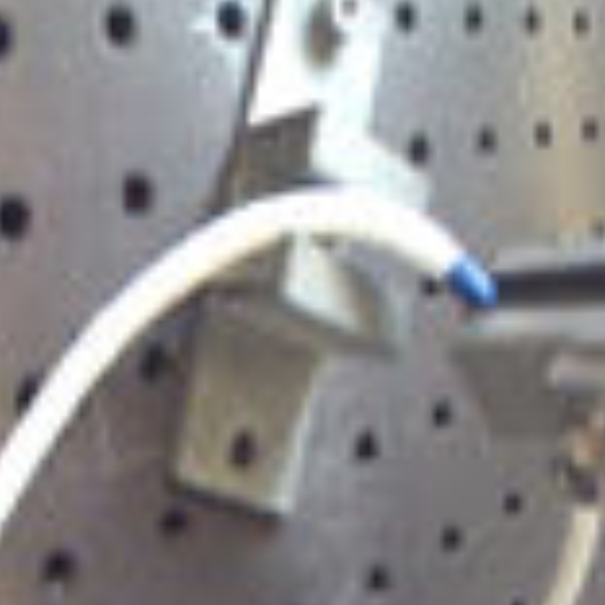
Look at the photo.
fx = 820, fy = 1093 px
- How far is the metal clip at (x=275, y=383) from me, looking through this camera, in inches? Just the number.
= 6.5
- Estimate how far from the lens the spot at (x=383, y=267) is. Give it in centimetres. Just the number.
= 18.7
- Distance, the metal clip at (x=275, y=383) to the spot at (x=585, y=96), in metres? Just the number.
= 0.129
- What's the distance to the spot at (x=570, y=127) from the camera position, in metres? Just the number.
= 0.230
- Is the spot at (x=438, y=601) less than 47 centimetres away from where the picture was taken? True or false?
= True
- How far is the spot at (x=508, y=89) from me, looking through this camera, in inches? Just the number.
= 8.4
